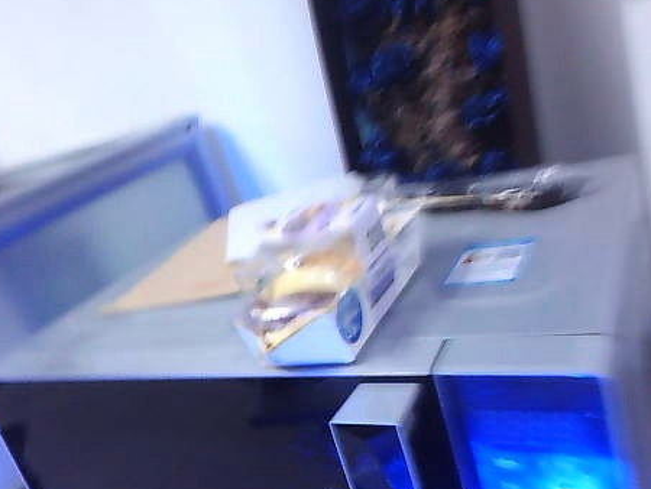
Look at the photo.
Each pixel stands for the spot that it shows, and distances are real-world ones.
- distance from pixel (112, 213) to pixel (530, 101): 520 millimeters
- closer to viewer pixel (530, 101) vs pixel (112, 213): pixel (530, 101)
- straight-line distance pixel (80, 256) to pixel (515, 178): 512 millimeters
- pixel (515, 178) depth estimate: 558 millimeters
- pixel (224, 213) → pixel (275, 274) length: 676 millimeters
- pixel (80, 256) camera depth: 786 millimeters
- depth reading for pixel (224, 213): 1035 millimeters
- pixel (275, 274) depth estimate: 375 millimeters
